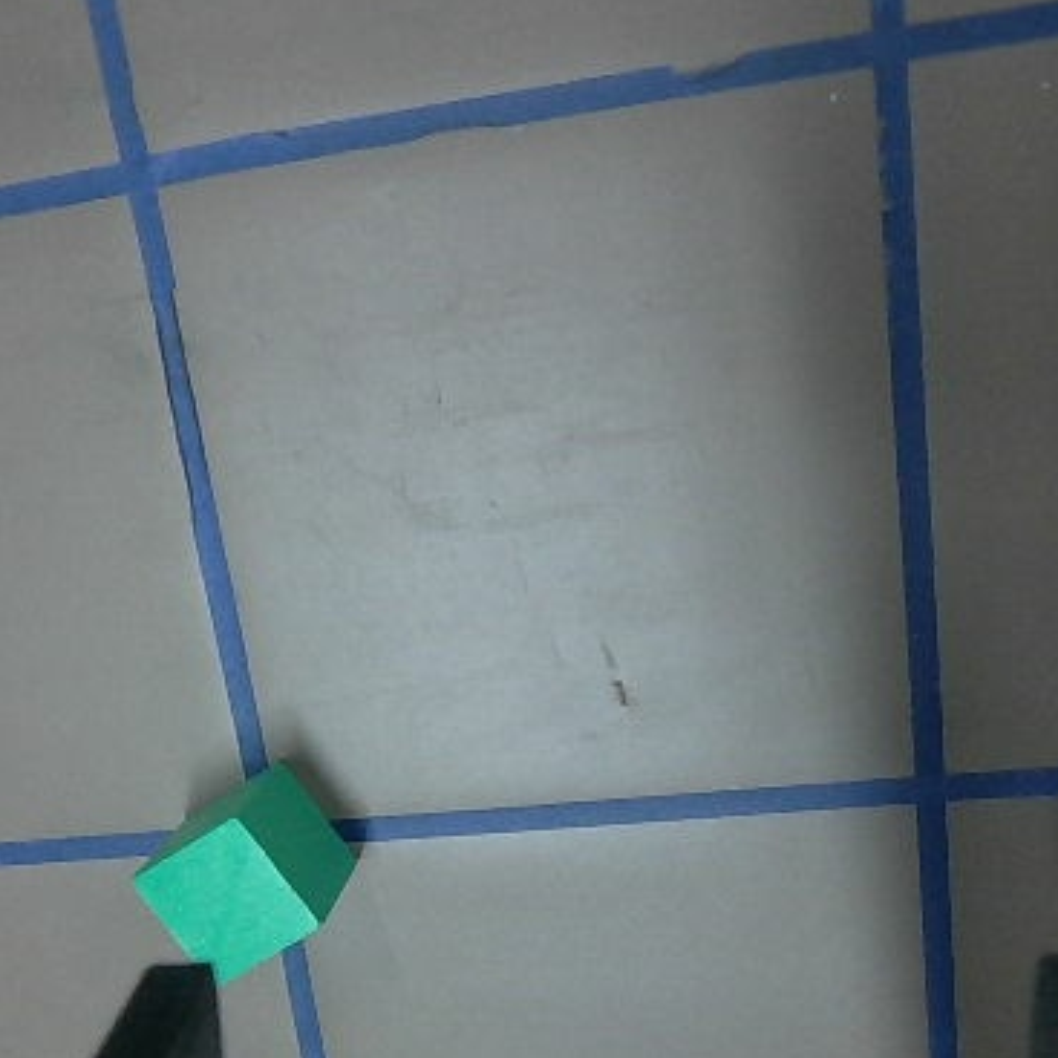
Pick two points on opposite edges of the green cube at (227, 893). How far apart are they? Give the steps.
Physical span ≈ 6.7 cm
Endpoints: (173, 936), (325, 817)
Span in pixels = sqrt((325 - 173)^2 + (936 - 817)^2) = 193 px
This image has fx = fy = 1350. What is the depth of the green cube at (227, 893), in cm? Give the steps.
Distance = focal length * physical span / span in pixels = 1350 * 6.7 / 193 = 46.9 cm
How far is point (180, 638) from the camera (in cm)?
48.6
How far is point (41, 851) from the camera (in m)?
0.521
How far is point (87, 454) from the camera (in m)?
0.470
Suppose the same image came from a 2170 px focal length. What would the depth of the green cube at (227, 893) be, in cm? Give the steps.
Distance = focal length * physical span / span in pixels = 2170 * 6.7 / 193 = 75.3 cm
